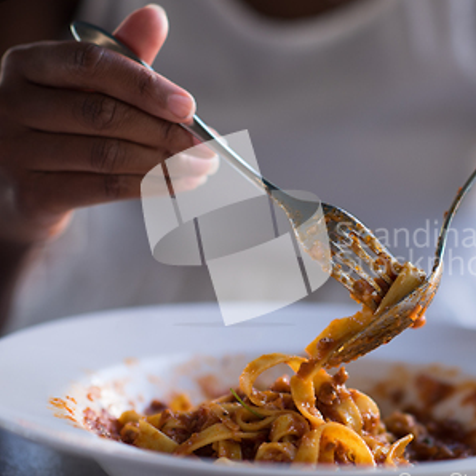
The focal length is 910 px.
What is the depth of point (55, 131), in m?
0.419
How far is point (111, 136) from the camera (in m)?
0.411
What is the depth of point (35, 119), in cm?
41.1
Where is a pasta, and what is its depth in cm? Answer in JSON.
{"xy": [329, 412], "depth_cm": 41.3}
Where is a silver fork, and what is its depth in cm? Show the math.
Position in the image: (297, 210)
Edges: (77, 21), (387, 286)
Apparent size = sqrt((387 - 77)^2 + (286 - 21)^2) = 408 px
Physical size: about 18.0 cm
Depth = focal length * physical size / apparent size = 910 * 18.0 / 408 = 40.1 cm
